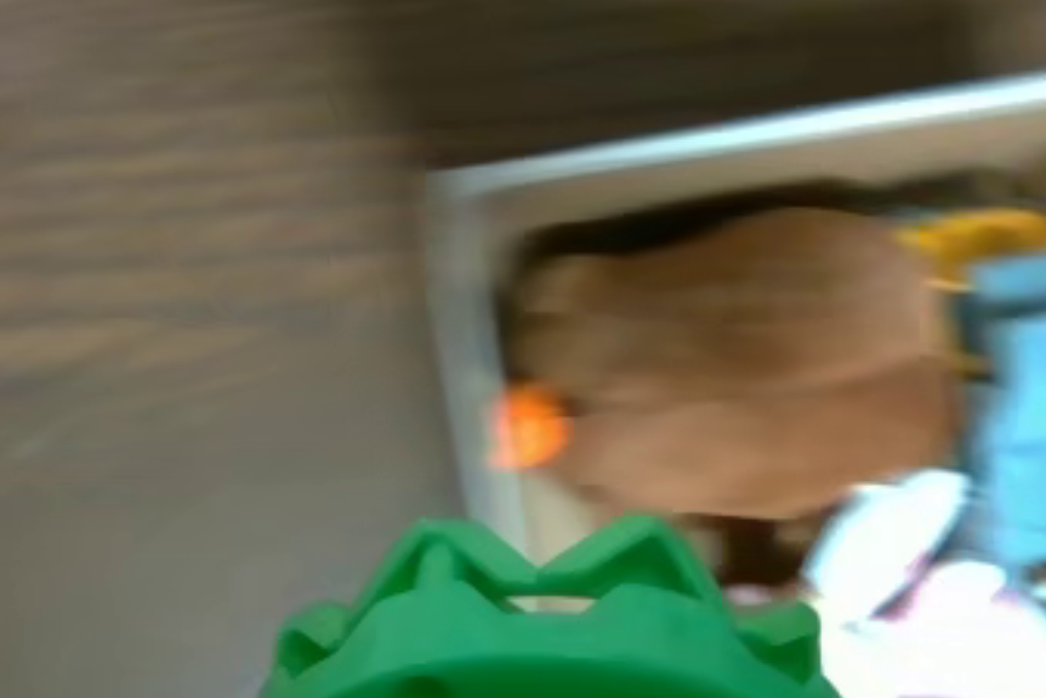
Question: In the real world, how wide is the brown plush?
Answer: Around 9.3 centimeters.

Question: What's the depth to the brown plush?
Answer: Around 23.3 centimeters.

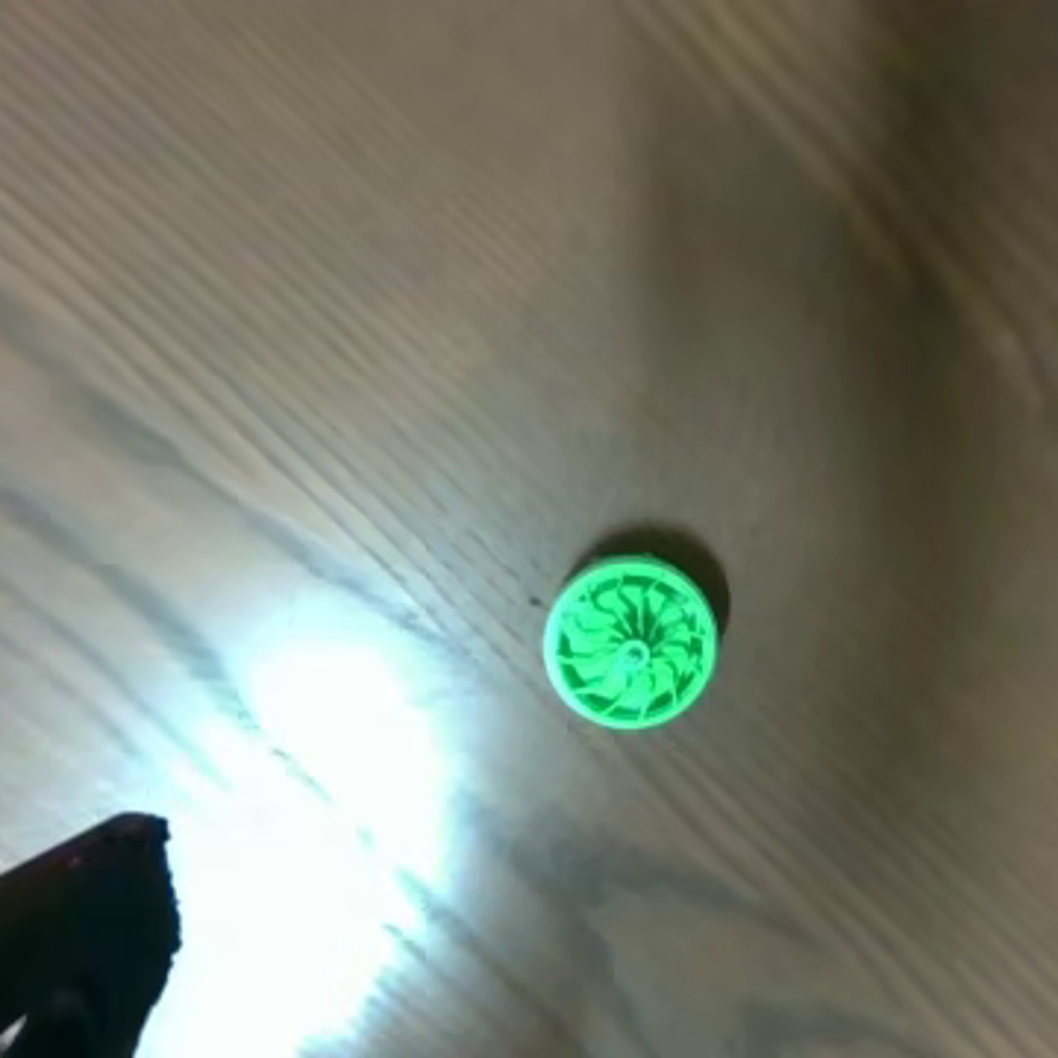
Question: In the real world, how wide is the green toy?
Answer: Around 5.1 centimeters.

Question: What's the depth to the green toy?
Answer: Around 28.2 centimeters.

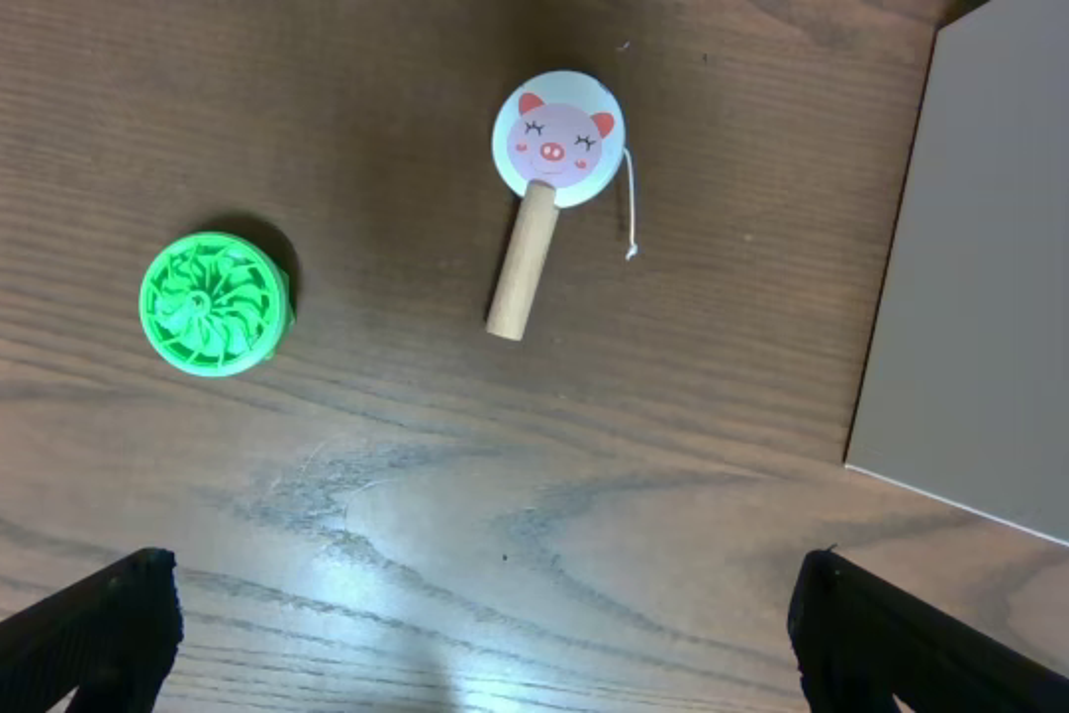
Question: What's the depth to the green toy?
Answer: Around 22.8 centimeters.

